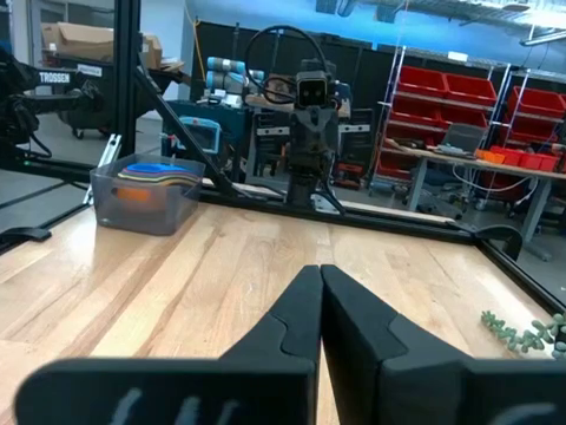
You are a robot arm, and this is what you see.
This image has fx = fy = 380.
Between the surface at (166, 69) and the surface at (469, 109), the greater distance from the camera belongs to the surface at (166, 69).
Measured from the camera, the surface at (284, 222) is 0.70 m away.
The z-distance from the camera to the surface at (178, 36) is 4.78 m.
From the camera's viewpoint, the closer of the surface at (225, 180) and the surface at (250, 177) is the surface at (225, 180).
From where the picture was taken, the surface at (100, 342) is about 0.33 m away.
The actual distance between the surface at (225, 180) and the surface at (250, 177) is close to 2.25 m.
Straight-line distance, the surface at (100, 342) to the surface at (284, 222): 0.41 m.
